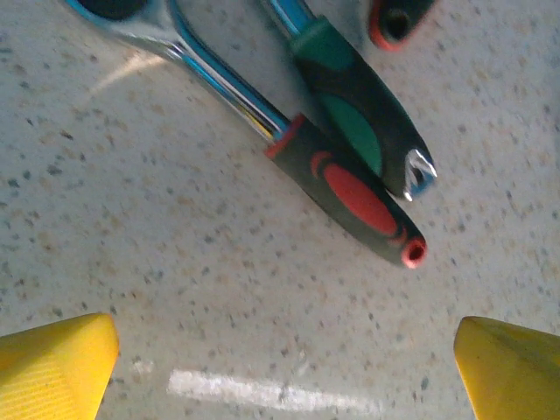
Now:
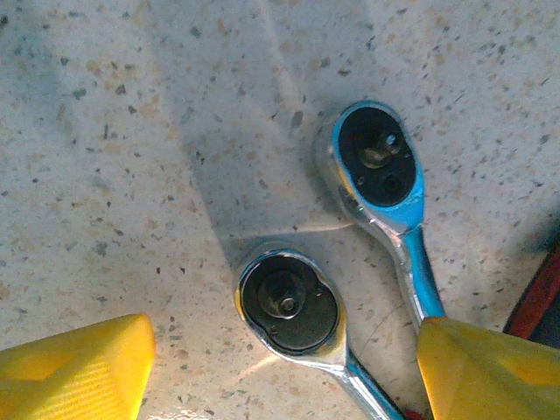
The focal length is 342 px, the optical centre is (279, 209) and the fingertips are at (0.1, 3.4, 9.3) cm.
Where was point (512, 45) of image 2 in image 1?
out of view
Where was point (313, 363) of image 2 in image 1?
[143, 35]
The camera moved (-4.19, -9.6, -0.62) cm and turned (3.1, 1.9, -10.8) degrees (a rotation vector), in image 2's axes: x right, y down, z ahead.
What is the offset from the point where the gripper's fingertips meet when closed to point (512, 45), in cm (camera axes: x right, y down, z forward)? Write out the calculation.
Same point in image 1: out of view, so can't triangulate
Estimated depth ~ 11.8 cm
Right of the camera ~ 8.1 cm
Down from the camera ~ -5.8 cm
Offset = (right, down, depth) - fingertips = (8.1, -5.8, 11.8) - (0.1, 3.4, 9.3) = (8.0, -9.2, 2.5) cm
If I closed now, would that point be between the fingertips? no
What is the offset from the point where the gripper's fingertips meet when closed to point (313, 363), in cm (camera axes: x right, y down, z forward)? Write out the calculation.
Same point in image 1: (143, 35)
Lens distortion: small
With the camera's turn undone = (143, 35) rotated by (-3.1, -1.9, 10.8) degrees = (167, 33)
Shift in y = 33 - 363 = -330 px
Pixels from centre = 33 - 209 = -176 px
Depth = (focal length * move down - pixels from centre * move ahead) / shift = (342 * (-9.6) - (-176) * (-0.62)) / (-330) = (-3283.2 - 109.12) / (-330) = -3392.32 / (-330) = 10.3 cm
Right of the camera = (x - centre x) * depth / focal length = (313 - 279) * 10.3 / 342 = 1.0 cm
Down from the camera = (y - centre y) * depth / focal length = (363 - 209) * 10.3 / 342 = 4.6 cm
Offset = (right, down, depth) - fingertips = (1.0, 4.6, 10.3) - (0.1, 3.4, 9.3) = (0.9, 1.2, 1.0) cm
If I closed now, would that point be between the fingertips? maybe
